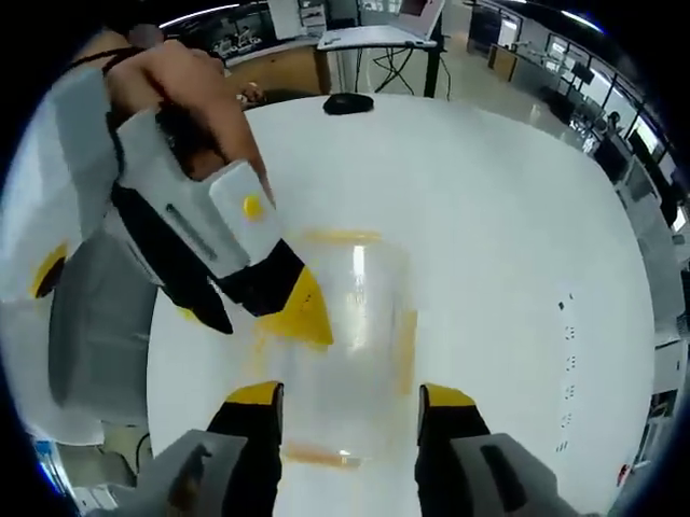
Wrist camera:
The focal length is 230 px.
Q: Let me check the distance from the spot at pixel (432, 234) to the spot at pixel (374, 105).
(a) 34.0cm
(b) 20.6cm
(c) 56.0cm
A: a
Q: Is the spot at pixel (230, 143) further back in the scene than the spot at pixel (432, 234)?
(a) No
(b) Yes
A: a
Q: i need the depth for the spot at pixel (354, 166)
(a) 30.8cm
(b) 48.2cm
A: a
